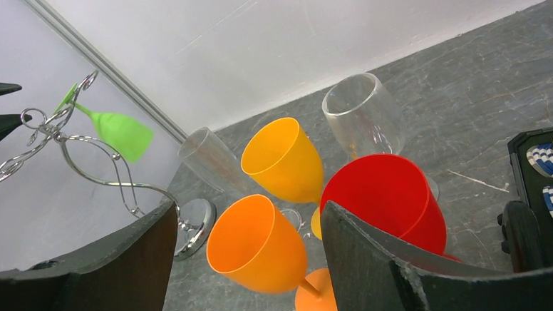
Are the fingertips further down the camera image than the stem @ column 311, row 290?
no

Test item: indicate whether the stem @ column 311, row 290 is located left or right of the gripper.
right

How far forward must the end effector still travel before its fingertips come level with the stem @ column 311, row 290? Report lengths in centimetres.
4.0 centimetres

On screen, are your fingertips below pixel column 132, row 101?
yes

